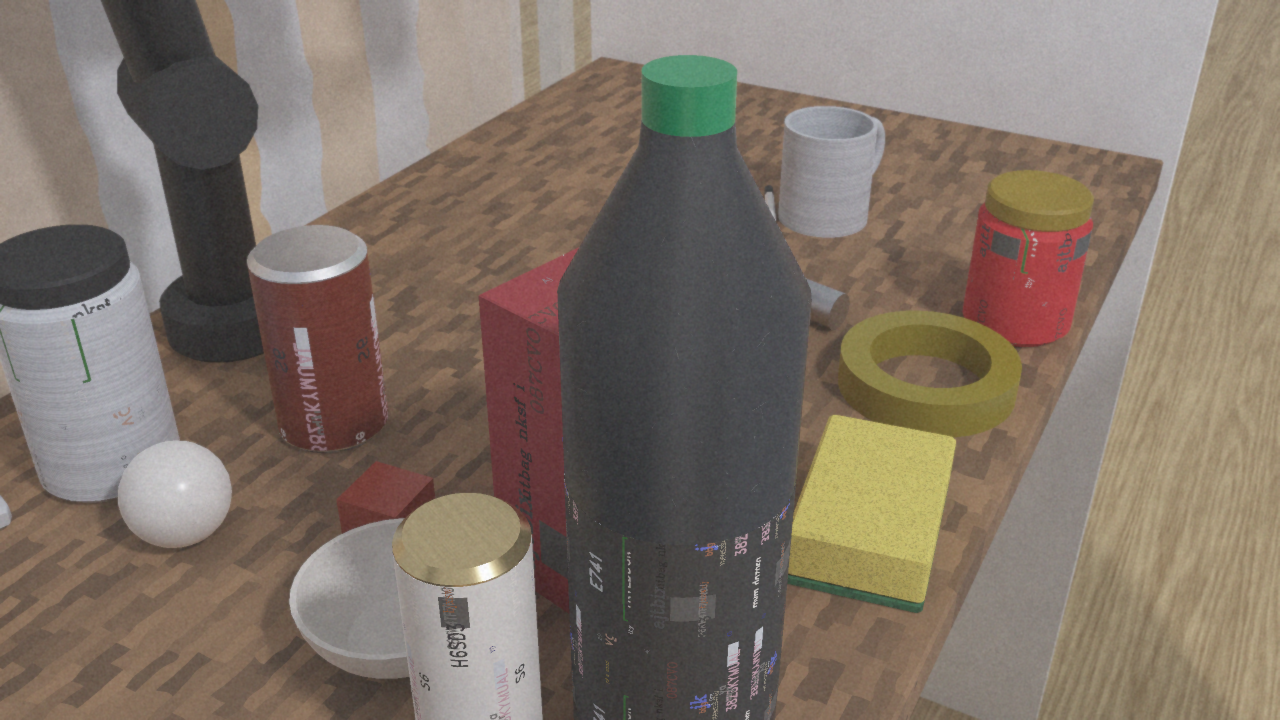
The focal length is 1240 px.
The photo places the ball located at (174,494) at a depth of 63.2 centimetres.
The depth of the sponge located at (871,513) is 63.4 centimetres.
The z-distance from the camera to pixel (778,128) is 117.1 centimetres.
